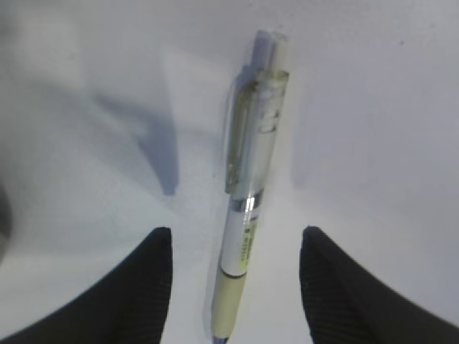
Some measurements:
am I lined up on the pen at pixel x=260, y=97 to within 1 inch
Answer in JSON.
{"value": false}
How far is the pen at pixel x=260, y=97 in front of your fingers, counting only the direction they point? Measure in inches. Answer in JSON.
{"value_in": 0.4}
